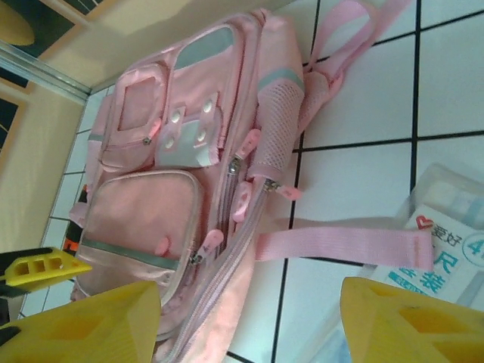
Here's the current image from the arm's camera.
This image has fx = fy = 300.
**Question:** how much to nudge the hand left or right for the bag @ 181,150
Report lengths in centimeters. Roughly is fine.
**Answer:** left: 7

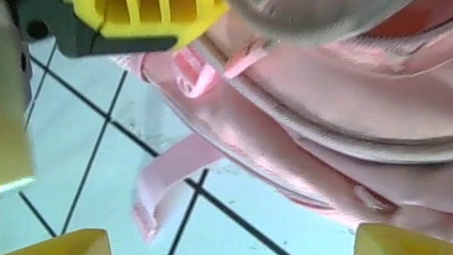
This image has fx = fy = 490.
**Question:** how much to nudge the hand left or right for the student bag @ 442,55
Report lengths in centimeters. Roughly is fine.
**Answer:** right: 6

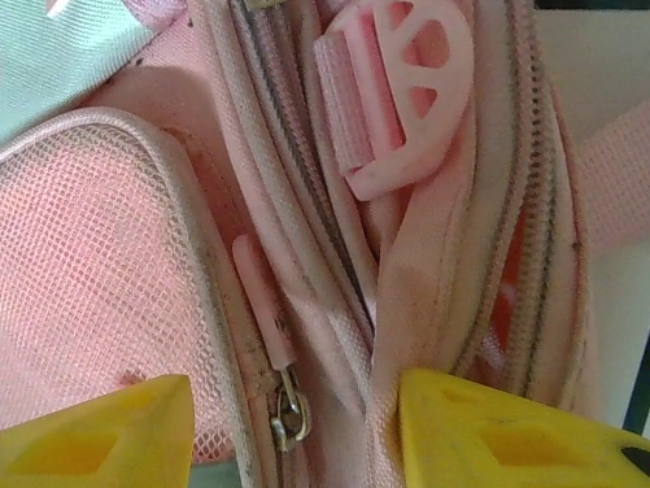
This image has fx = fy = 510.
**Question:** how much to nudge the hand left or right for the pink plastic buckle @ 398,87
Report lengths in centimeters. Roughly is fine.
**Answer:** right: 2

